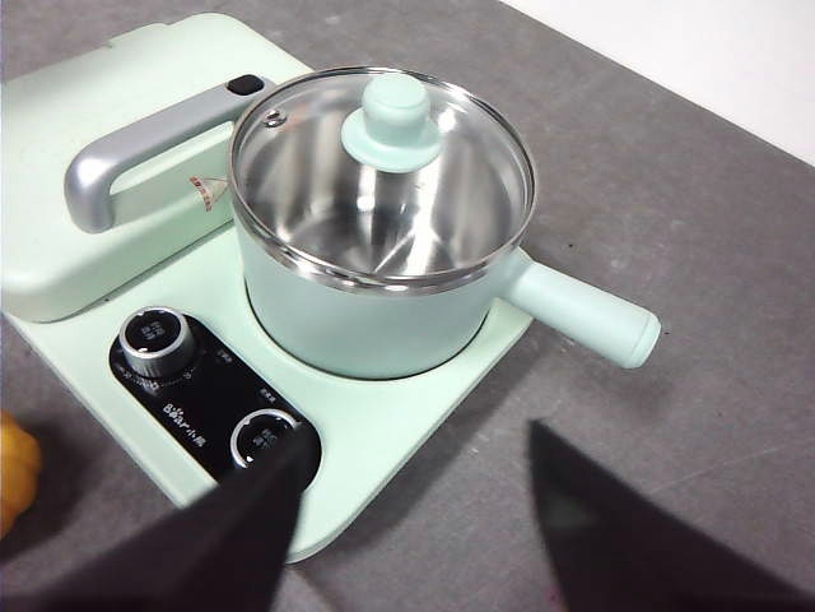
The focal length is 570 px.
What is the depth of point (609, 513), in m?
0.083
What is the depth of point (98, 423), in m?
0.339
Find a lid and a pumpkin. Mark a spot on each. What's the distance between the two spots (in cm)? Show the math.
Lid: pixel (380, 179), depth ≈ 27.8 cm
Pumpkin: pixel (21, 459), depth ≈ 29.0 cm
Gap in the image plane ≈ 22.9 cm
Depth gap = 29.0 - 27.8 = 1.2 cm
Straight-line distance = √(gap in the image plane² + depth gap²) = √(22.9² + 1.2²) = 22.9 cm
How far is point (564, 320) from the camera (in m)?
0.292
